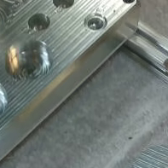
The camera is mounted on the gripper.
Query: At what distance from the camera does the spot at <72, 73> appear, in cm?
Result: 43.3 cm
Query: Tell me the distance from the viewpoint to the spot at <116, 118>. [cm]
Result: 46.1 cm
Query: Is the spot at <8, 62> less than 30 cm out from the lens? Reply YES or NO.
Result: NO
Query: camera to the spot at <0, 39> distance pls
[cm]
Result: 43.8 cm
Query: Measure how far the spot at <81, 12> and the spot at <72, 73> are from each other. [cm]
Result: 5.6 cm
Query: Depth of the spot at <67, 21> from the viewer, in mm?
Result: 445 mm
